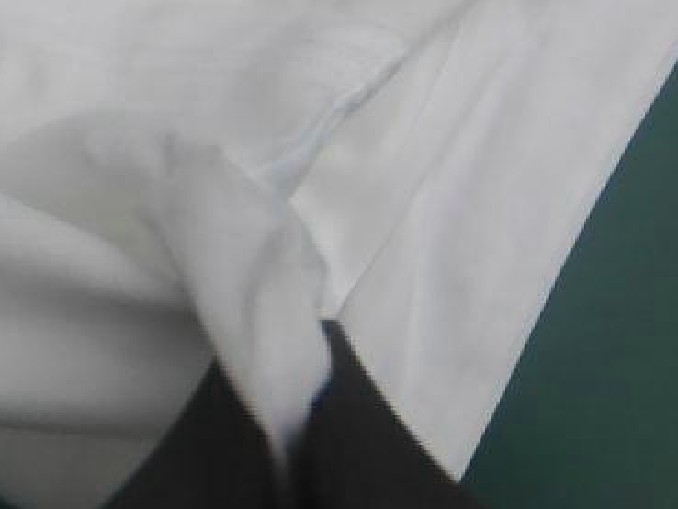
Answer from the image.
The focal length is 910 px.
> Check whether the distance from the camera to point column 368, row 392 exceeds 49 mm. Format: JSON
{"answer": true}
> Compare the depth of point column 546, row 311 and point column 458, row 493; which is closer to the camera? Format: JSON
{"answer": "point column 458, row 493"}
> What's the z-distance of point column 392, row 107 from the camera (millimetres)? Format: JSON
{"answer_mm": 211}
> Guess how far point column 169, row 458 is from the lens. Report lengths in millimetres. Format: JSON
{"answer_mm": 86}
> camera to point column 566, row 465 distance pls
Report lengths in millimetres. Format: JSON
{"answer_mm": 233}
> Report the depth value at point column 638, row 438. Report lengths in millimetres. Format: JSON
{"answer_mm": 233}
> How far would I have to move to get from point column 392, row 107 to point column 368, row 392 in a straight line (millimetres)? Format: JSON
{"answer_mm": 121}
